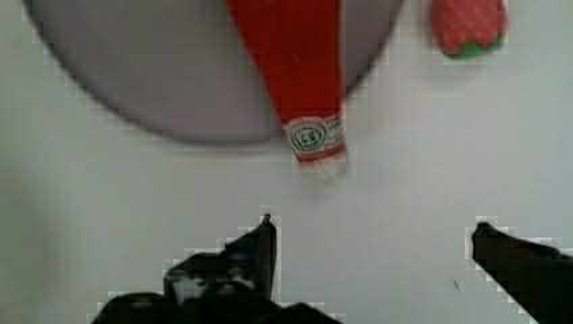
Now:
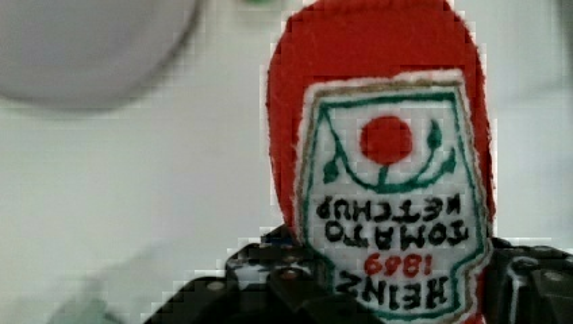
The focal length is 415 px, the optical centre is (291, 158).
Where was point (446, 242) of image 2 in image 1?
moved
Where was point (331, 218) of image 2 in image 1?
moved
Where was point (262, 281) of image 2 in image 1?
on the gripper
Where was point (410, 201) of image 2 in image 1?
out of view
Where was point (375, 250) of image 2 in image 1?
out of view
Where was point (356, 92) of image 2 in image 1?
out of view
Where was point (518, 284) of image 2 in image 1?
on the gripper
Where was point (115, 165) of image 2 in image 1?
out of view
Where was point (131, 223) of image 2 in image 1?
out of view
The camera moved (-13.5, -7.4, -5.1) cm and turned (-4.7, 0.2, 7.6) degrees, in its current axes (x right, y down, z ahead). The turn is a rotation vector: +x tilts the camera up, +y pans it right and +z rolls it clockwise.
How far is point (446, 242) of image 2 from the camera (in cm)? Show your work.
Match in image 1: it moved, so can't triangulate
Depth ≈ 12.9 cm
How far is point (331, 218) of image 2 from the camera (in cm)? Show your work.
Match in image 1: it moved, so can't triangulate
Depth ≈ 13.1 cm
